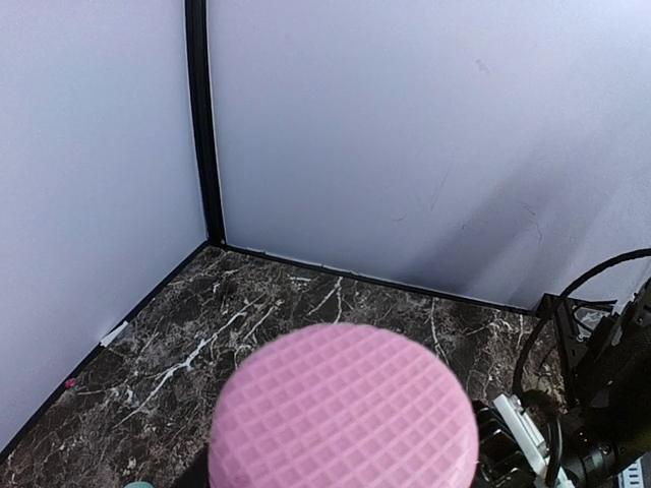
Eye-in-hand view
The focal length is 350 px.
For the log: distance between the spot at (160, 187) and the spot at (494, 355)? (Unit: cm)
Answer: 63.9 cm
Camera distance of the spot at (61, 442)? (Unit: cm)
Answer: 32.3 cm
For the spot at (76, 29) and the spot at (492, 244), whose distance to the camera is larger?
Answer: the spot at (492, 244)
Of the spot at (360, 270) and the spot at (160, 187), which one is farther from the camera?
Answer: the spot at (360, 270)
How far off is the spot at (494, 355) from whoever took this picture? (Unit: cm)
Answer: 47.6 cm
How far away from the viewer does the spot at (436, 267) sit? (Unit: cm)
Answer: 65.3 cm
